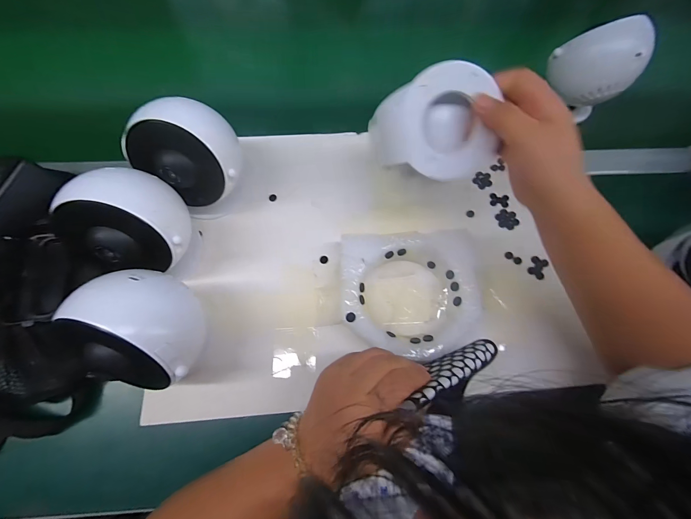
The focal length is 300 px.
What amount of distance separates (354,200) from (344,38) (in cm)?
93.9

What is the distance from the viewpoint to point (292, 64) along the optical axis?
3.661 feet

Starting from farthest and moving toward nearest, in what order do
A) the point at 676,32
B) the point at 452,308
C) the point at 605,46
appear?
the point at 676,32 → the point at 605,46 → the point at 452,308

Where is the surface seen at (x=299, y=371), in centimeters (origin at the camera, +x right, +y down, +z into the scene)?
(-4.9, 11.8, 31.8)

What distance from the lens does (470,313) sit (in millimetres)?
314

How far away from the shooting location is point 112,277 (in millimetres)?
242

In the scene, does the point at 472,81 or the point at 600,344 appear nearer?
the point at 472,81

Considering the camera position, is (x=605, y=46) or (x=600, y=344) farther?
(x=605, y=46)

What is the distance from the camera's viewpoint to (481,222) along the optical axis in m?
0.39

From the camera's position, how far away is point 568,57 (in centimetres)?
39.4

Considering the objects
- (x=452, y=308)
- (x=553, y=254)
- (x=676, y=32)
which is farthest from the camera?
(x=676, y=32)

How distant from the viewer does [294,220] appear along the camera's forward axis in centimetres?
38.3

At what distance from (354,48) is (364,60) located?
4.9 centimetres

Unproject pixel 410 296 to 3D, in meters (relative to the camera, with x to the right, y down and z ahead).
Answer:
(0.076, 0.043, 0.353)

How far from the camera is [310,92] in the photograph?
1185 millimetres

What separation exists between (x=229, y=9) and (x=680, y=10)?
133.0 cm

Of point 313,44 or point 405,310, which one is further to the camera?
point 313,44

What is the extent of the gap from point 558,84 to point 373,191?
0.988ft

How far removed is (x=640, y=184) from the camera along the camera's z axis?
447 millimetres

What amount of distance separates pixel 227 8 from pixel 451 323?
1218 mm

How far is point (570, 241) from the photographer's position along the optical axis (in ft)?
0.86

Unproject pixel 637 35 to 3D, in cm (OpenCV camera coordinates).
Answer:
(34.5, -26.4, 35.6)

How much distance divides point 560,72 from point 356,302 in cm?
41.7
